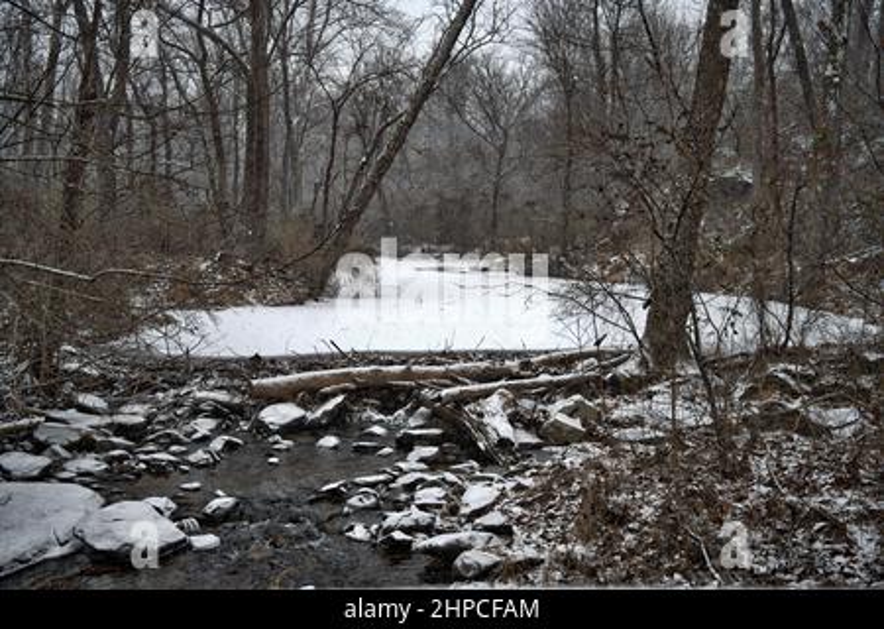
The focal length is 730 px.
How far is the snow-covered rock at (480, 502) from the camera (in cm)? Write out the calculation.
Edges: (459, 504), (501, 493)
Actual span ~ 32.7 cm
Apparent span = sqrt((501 - 459)**2 + (504 - 493)**2) = 43 px
Distance from the camera = focal length * actual span / apparent span = 730 * 32.7 / 43 = 555.1 cm
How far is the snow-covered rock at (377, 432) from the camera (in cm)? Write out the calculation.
Edges: (363, 430), (388, 432)
Actual span ~ 26.2 cm
Apparent span = sqrt((388 - 363)**2 + (432 - 430)**2) = 25 px
Distance from the camera = focal length * actual span / apparent span = 730 * 26.2 / 25 = 765.0 cm
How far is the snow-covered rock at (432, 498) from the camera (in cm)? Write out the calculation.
Edges: (412, 498), (447, 498)
Actual span ~ 26.6 cm
Apparent span = 447 - 412 = 35 px
Distance from the camera = focal length * actual span / apparent span = 730 * 26.6 / 35 = 554.8 cm
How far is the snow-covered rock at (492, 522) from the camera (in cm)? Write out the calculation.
Edges: (473, 521), (513, 529)
Actual span ~ 27.8 cm
Apparent span = sqrt((513 - 473)**2 + (529 - 521)**2) = 41 px
Distance from the camera = focal length * actual span / apparent span = 730 * 27.8 / 41 = 495.0 cm
